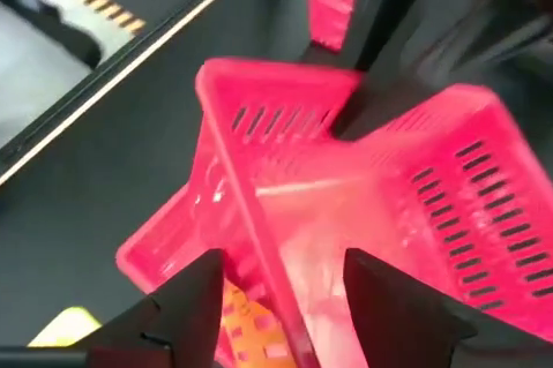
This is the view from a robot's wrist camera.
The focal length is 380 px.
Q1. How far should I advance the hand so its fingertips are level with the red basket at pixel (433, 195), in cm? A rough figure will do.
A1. Approximately 12 cm.

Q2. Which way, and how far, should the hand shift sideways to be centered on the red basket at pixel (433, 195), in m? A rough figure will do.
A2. Right by 0.09 m.

